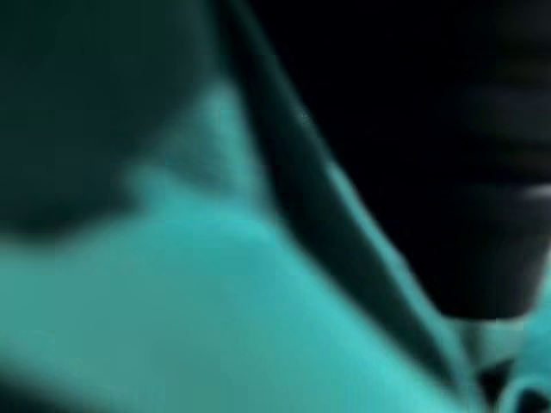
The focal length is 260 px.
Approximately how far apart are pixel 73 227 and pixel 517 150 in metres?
0.156

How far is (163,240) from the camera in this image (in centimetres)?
7.7

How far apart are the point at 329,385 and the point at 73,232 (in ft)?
0.270

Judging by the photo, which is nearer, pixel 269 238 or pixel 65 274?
pixel 65 274

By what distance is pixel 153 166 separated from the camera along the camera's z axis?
0.259 ft

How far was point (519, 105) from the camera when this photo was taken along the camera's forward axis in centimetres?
10.1

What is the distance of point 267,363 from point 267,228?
0.041 m

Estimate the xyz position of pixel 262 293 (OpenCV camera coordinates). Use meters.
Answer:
(-0.006, 0.025, 0.081)

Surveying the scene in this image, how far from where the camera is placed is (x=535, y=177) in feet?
0.370

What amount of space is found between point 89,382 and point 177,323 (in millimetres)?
22

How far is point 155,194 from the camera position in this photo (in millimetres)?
79

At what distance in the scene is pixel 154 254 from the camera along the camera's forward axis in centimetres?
7.5

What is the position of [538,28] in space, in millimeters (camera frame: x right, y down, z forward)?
(91, -66, 91)

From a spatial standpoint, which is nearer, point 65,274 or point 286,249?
point 65,274

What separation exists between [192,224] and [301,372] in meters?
0.056

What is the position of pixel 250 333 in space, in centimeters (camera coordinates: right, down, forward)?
(-1.0, 3.6, 7.8)

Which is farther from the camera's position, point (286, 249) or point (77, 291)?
point (286, 249)

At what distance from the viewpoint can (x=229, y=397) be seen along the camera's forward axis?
0.071 m

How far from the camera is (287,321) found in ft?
0.265

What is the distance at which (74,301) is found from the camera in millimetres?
63

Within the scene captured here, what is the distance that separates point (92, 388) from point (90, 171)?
56 millimetres
